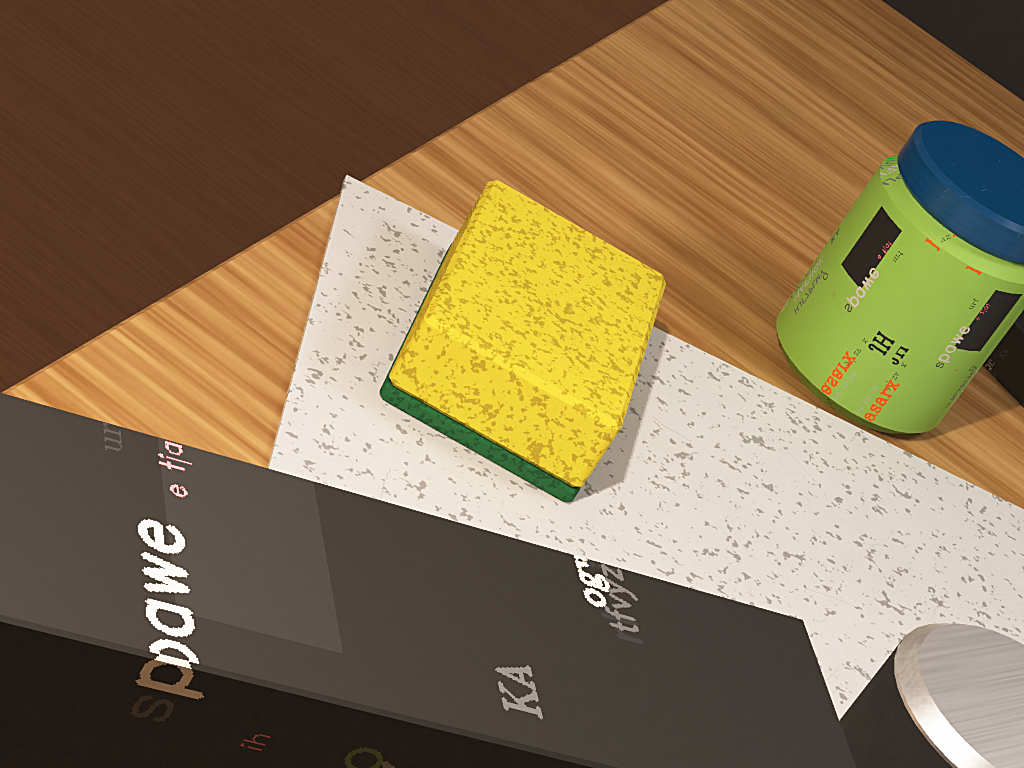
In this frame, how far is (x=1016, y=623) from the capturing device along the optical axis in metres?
0.946

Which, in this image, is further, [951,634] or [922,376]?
[922,376]

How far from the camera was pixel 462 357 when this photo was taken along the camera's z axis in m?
0.846

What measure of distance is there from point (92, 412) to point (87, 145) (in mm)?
1508

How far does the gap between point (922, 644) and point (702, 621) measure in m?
0.112

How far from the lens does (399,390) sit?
857 millimetres

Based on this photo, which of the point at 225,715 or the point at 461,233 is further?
the point at 461,233

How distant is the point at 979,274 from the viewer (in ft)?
3.161

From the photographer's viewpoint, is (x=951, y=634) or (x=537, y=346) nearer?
(x=951, y=634)

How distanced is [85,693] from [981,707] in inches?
10.08

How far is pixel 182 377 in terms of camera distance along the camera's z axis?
0.820 meters

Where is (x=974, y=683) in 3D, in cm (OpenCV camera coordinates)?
(11.2, 7.2, 65.8)

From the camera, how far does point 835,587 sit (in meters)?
0.906

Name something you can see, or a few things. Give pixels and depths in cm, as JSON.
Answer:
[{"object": "sponge", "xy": [528, 342], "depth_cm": 86.0}]

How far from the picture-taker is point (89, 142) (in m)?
2.266

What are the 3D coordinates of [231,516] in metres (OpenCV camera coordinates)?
(-0.053, 0.025, 0.515)

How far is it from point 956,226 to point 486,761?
498 millimetres

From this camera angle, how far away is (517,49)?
2.809 meters
